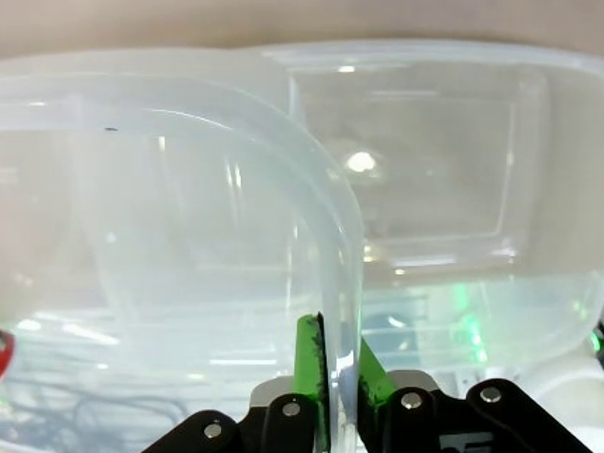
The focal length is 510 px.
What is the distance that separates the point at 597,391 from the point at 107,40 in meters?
0.497

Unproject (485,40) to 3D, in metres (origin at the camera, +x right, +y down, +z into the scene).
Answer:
(0.125, -0.129, 0.320)

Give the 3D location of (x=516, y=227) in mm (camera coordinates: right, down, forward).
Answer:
(171, 0, 384)

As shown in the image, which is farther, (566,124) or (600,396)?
(600,396)

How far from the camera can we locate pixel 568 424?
14.62 inches

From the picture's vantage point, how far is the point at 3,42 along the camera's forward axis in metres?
0.324

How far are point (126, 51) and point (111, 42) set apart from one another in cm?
1.3

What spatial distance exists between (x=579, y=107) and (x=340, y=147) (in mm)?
176

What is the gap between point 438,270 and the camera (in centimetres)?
40.2

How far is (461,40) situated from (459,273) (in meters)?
0.186

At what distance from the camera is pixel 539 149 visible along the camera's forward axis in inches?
13.95

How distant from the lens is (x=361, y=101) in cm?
34.2

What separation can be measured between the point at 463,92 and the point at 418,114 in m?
0.036

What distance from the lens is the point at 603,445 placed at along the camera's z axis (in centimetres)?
34.0

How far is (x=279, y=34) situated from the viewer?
12.75 inches

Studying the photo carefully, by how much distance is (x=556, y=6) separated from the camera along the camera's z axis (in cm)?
30.5

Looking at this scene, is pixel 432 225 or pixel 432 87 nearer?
pixel 432 87

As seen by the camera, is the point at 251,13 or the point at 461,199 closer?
the point at 251,13

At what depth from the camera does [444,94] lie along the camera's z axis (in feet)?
1.110

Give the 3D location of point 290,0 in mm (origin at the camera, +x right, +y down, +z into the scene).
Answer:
(-8, -148, 314)

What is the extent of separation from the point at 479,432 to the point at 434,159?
0.939 feet
